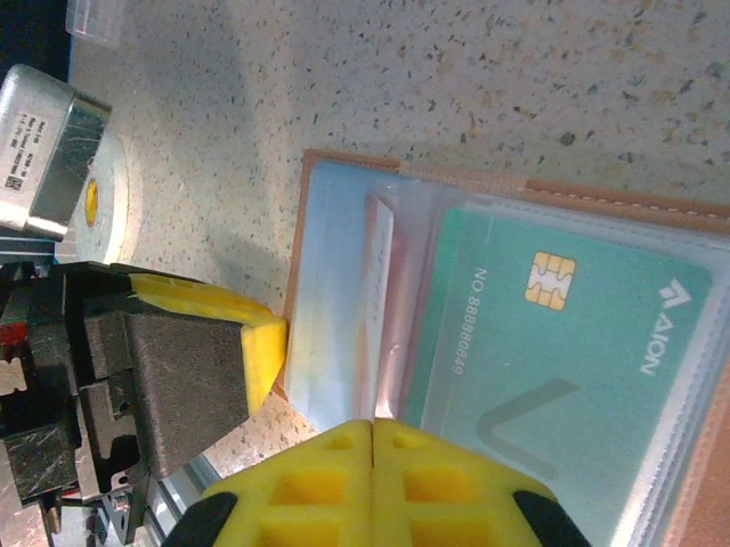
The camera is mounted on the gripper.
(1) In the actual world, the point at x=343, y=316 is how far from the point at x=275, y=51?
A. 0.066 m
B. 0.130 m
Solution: B. 0.130 m
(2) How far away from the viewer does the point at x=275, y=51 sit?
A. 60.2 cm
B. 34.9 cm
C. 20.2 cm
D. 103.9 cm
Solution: C. 20.2 cm
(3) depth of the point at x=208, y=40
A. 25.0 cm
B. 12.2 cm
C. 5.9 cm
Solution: A. 25.0 cm
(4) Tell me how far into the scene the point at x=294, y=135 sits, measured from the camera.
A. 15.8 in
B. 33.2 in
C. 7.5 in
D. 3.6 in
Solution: C. 7.5 in
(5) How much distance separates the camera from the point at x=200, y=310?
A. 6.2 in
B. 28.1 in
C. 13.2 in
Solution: A. 6.2 in
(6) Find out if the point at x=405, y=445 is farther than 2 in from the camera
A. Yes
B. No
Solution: A. Yes
